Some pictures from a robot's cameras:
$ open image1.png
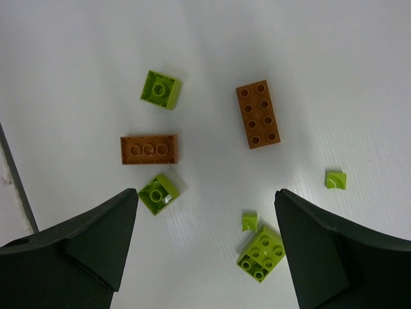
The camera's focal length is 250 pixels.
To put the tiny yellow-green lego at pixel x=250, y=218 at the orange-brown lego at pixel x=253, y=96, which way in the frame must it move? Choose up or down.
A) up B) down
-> A
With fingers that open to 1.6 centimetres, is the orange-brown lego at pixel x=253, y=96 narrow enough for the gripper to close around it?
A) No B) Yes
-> A
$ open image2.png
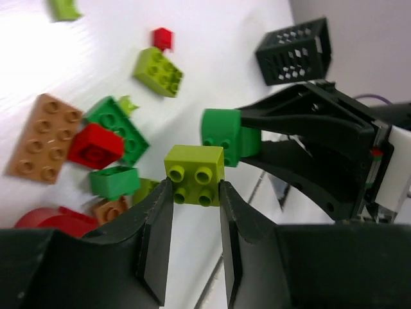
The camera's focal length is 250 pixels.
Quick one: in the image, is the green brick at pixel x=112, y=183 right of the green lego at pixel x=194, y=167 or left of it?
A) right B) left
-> B
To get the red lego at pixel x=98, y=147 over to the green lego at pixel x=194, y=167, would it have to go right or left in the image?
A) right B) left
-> A
